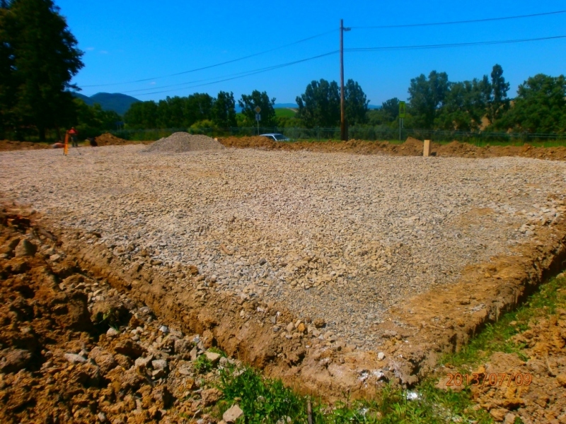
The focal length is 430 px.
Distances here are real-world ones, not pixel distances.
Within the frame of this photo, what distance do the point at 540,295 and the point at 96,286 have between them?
19.4 feet

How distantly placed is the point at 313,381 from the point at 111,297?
267 cm

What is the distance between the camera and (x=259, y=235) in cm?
695

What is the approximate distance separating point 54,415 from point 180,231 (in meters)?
3.94

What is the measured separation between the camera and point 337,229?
7.17 metres

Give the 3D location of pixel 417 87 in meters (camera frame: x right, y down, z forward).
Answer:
(13.61, -12.67, 43.41)

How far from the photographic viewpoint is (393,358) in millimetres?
4262

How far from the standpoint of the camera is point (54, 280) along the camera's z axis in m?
5.03

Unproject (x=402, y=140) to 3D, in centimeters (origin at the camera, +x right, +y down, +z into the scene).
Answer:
(764, -460, 2741)

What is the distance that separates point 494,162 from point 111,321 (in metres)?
11.5

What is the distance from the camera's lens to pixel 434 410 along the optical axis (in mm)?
3697

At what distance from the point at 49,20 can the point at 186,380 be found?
3631 centimetres

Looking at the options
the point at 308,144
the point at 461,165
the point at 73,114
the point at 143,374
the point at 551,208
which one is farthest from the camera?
the point at 73,114

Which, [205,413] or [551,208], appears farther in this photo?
[551,208]

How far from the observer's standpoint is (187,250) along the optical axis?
21.0ft

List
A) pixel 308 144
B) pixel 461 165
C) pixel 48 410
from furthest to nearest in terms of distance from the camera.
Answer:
pixel 308 144 > pixel 461 165 > pixel 48 410

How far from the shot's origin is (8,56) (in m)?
32.7

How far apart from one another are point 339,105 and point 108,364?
159 feet

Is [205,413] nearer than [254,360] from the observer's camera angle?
Yes

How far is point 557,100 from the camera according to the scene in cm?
2911

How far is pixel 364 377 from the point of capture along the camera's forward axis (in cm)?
406

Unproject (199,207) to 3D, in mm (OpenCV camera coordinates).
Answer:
(-1614, -89, 8234)

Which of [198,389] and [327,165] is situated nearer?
[198,389]
